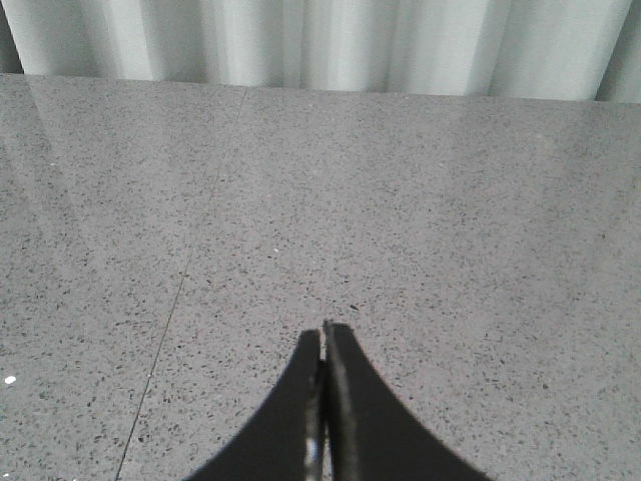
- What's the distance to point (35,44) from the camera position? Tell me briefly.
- That's 0.605 m.
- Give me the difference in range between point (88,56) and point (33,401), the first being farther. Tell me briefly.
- Roughly 0.362 m farther from the camera.
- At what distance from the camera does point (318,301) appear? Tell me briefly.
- Somewhere near 0.348 m.
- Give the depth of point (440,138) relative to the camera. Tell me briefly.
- It's about 0.540 m away.
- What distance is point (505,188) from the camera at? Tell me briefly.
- I'd say 0.468 m.
